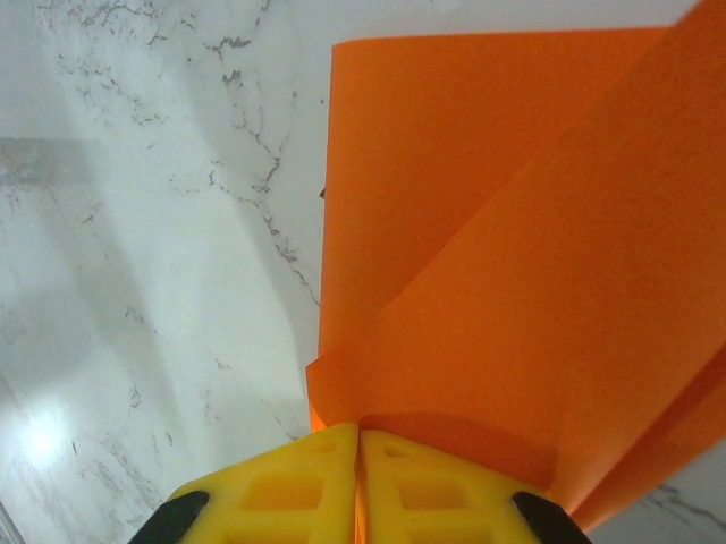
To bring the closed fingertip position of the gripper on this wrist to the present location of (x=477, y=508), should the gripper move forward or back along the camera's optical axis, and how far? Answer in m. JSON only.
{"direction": "back", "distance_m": 0.032}

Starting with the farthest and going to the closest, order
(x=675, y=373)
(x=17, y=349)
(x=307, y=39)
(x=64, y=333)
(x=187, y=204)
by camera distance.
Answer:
(x=17, y=349), (x=64, y=333), (x=187, y=204), (x=307, y=39), (x=675, y=373)

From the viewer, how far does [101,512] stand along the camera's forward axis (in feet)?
0.792

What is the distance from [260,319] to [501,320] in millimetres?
63

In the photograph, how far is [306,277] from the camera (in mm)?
94

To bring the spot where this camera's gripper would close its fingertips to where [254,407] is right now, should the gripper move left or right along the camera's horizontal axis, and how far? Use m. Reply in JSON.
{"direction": "left", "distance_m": 0.029}

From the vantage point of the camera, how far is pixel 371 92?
71mm

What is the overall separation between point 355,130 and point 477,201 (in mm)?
25

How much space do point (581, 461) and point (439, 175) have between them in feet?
0.152

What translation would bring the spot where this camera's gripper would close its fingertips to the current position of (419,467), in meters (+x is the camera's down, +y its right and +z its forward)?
(-0.005, 0.008, -0.021)

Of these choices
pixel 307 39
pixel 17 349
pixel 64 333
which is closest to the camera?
pixel 307 39

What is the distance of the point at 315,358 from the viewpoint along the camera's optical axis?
0.098m

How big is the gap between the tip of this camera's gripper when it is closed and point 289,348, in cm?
2.8

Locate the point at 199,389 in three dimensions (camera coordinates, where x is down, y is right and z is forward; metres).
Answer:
(0.035, -0.050, 0.137)

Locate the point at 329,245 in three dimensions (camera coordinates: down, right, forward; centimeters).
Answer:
(-0.6, -0.6, 8.6)

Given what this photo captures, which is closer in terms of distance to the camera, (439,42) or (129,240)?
(439,42)

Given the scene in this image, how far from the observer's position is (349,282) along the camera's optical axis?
84 millimetres

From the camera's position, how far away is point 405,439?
0.082m

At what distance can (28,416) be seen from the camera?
31.4cm

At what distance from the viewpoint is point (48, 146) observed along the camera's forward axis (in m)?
0.180

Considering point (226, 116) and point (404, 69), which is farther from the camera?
point (226, 116)

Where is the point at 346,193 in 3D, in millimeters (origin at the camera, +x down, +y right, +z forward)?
(-15, -3, 80)

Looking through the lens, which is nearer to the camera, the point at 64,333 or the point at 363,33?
the point at 363,33

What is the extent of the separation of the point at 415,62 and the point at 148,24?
0.284 feet

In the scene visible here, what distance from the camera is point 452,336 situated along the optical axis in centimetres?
7.2
